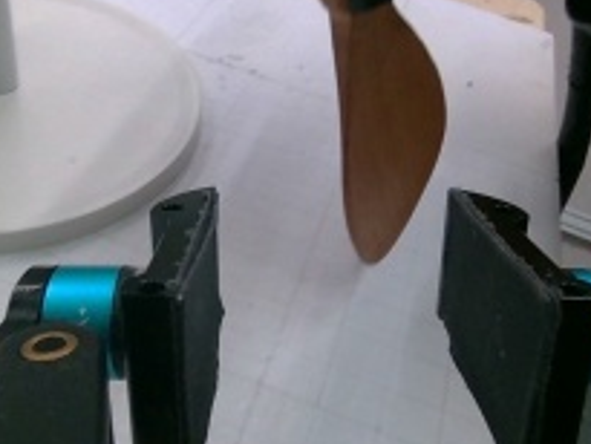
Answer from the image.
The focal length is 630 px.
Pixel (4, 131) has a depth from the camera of 29.1 centimetres.
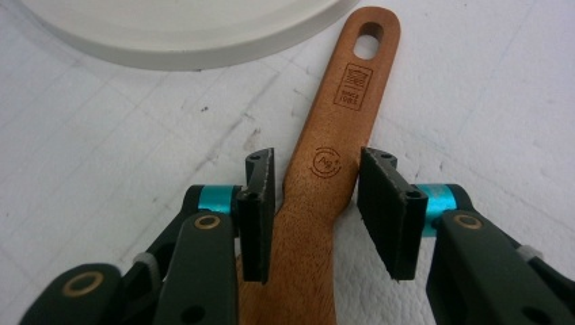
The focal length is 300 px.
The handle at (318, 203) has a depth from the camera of 10.1 centimetres.
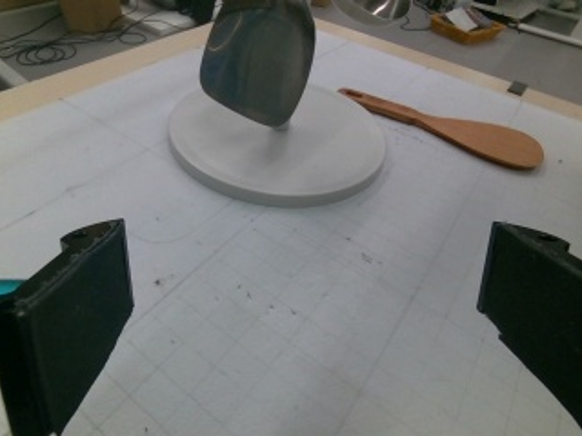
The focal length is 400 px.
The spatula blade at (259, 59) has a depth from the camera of 27.8 centimetres.
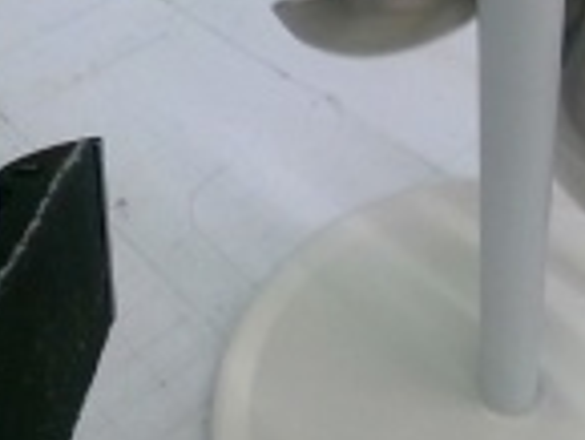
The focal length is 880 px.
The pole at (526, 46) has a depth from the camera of 19.2 centimetres.
